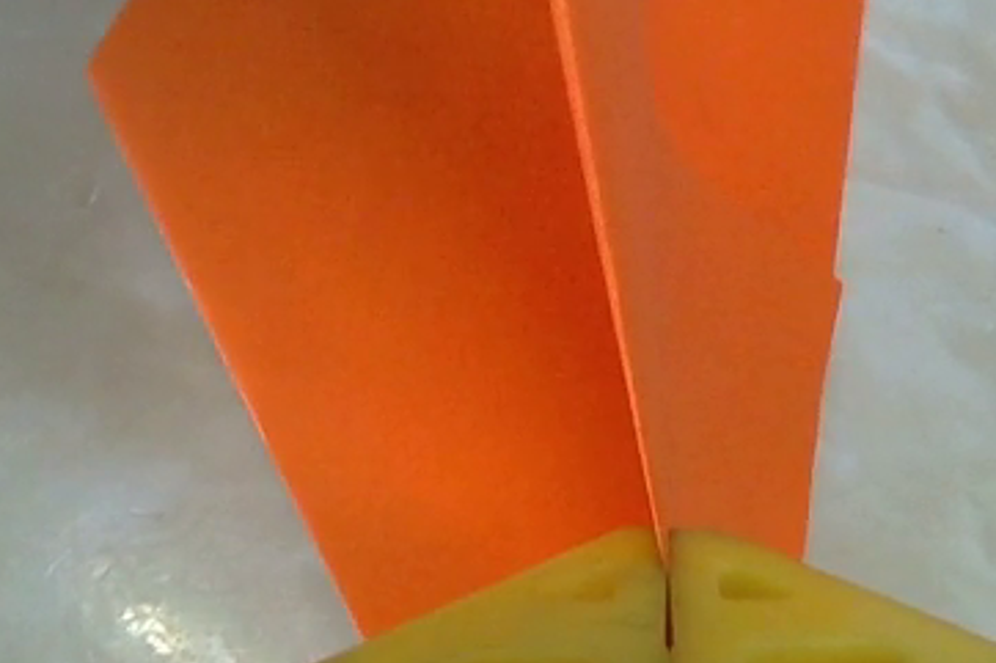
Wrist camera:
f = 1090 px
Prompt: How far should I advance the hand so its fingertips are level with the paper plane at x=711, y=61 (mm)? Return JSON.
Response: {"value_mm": 77}

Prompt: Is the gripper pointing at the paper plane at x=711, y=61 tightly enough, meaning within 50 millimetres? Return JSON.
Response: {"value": true}

